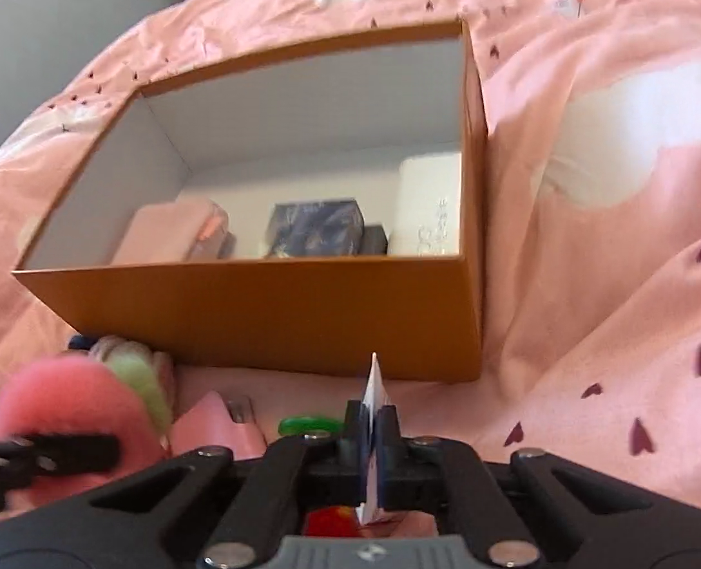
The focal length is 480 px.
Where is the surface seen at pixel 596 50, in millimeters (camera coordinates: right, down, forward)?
(190, -186, 310)

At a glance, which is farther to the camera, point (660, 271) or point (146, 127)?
point (146, 127)

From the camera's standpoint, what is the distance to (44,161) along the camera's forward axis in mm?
496

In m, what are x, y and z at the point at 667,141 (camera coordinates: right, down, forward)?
(0.158, -0.074, 0.197)

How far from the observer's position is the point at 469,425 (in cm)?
23.9

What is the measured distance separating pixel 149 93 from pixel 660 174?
406 millimetres

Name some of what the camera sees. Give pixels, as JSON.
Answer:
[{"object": "white lotion tube", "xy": [375, 390]}]

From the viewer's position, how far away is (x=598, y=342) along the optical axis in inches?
7.66

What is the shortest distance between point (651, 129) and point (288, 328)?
0.22m

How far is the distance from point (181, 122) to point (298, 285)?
29.2 centimetres

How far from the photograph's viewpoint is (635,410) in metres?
0.15

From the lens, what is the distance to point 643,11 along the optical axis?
14.33 inches

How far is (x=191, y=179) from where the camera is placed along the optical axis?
1.529 ft

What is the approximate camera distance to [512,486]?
0.08 meters

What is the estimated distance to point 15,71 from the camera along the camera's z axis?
4.221 ft

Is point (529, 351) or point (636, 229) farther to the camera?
point (529, 351)

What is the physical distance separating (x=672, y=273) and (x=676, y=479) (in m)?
0.10

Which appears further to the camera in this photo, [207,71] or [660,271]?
[207,71]
